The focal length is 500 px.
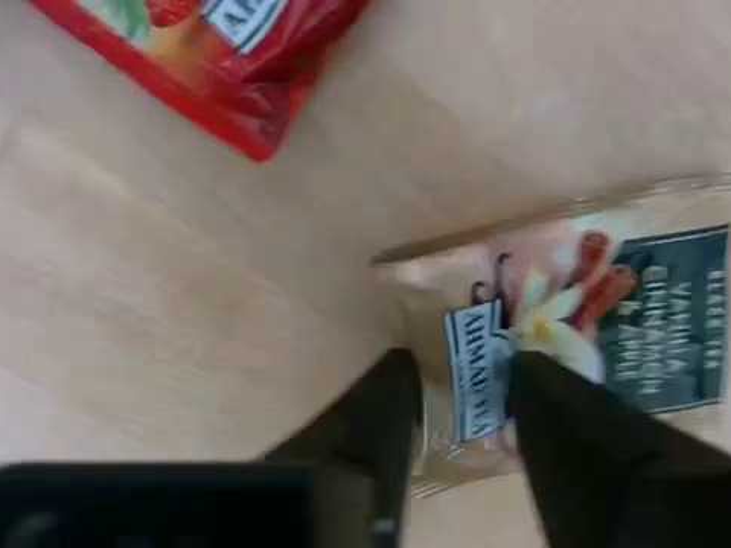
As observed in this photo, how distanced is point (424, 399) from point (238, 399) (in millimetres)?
34

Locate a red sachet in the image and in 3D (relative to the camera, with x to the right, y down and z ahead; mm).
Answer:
(213, 44), at (-21, -32, 71)

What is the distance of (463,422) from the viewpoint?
0.091 meters

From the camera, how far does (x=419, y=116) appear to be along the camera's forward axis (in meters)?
0.076

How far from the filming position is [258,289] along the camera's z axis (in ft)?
0.278

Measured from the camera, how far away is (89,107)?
2.92 inches

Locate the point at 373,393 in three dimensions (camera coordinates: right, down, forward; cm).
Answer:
(0.2, 1.9, 7.9)

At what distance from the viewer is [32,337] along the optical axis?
8.7 centimetres

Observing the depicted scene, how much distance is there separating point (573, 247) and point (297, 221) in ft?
0.153

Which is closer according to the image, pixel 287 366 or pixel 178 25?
pixel 178 25

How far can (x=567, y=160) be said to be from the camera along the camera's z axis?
79mm

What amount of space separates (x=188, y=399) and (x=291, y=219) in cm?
3.9

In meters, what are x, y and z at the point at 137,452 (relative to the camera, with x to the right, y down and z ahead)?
(-0.042, 0.033, 0.096)

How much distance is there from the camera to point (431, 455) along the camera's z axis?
0.307 ft

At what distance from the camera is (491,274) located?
82 millimetres

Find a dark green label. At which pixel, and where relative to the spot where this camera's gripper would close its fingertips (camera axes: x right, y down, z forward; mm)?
(670, 323), offset (36, -10, -21)
